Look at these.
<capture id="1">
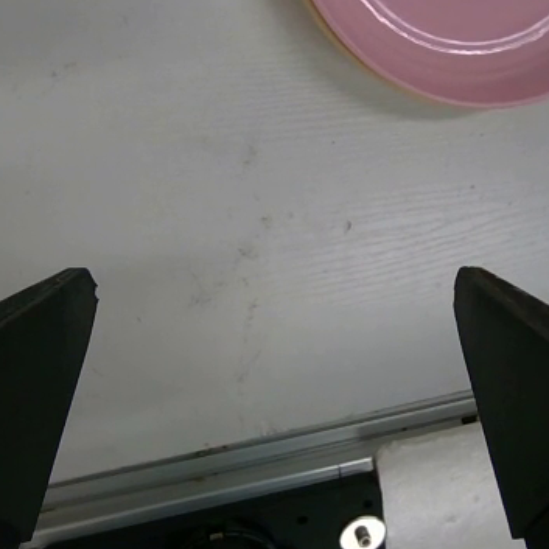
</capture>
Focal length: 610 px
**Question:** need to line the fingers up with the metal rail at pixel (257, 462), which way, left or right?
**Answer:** Left

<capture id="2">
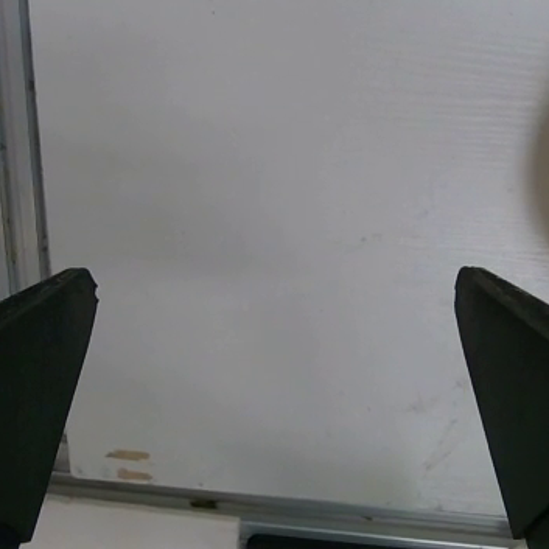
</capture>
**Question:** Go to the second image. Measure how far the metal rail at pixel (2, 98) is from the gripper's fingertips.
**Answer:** 288 mm

